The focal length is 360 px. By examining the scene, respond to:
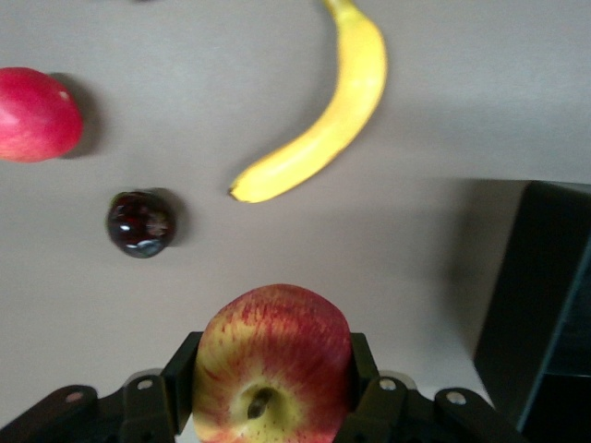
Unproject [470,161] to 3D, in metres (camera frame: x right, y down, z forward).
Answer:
(0.162, -0.060, 0.335)

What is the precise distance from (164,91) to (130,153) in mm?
68

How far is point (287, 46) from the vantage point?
0.306 m

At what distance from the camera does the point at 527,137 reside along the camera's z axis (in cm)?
32.6

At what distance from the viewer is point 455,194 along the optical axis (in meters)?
0.346

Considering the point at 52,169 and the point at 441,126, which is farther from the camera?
the point at 52,169

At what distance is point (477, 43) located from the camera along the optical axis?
0.301 metres

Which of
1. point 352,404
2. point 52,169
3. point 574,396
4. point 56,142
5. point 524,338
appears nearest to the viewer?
point 352,404

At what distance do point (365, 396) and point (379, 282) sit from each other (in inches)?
11.01

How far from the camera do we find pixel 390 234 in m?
0.361

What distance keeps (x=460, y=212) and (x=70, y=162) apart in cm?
38.3

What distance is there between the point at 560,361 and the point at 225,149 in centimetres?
44.1

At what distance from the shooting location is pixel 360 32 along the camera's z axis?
276 mm

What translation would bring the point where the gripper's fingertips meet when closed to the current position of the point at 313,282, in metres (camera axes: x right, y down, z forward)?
(0.026, -0.001, 0.217)

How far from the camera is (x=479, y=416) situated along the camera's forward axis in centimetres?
9.7

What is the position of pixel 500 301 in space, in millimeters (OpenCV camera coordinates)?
(206, 77, 361)

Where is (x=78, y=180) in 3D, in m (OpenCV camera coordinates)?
(-0.216, -0.044, 0.349)

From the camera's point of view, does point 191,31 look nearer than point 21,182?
Yes

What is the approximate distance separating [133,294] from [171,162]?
15.7 centimetres

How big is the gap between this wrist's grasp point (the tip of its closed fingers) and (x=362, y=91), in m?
0.213

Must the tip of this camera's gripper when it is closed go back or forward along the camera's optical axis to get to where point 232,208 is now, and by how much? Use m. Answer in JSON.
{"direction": "forward", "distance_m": 0.191}

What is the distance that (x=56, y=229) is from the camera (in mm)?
367

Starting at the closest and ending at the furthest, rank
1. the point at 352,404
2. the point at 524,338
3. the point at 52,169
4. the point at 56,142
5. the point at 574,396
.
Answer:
1. the point at 352,404
2. the point at 56,142
3. the point at 524,338
4. the point at 52,169
5. the point at 574,396

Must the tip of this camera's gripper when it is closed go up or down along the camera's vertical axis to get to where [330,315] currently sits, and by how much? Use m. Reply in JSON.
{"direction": "up", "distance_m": 0.027}

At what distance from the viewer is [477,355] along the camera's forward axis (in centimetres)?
40.0

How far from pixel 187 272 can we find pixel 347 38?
27.1cm

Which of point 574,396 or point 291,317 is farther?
point 574,396
